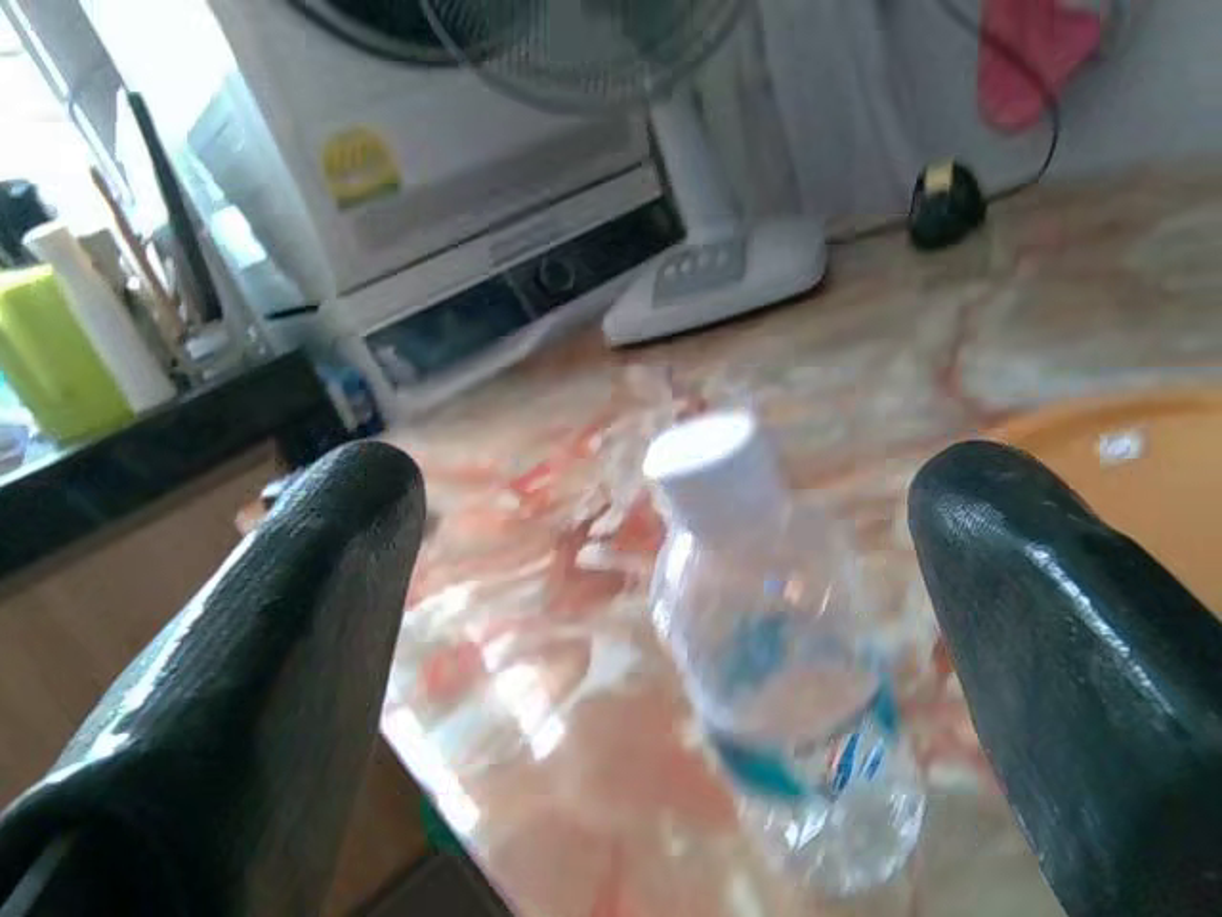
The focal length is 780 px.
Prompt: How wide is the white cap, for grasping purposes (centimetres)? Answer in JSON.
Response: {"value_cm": 3.0}

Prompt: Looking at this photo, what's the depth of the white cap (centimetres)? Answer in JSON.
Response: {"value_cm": 18.1}

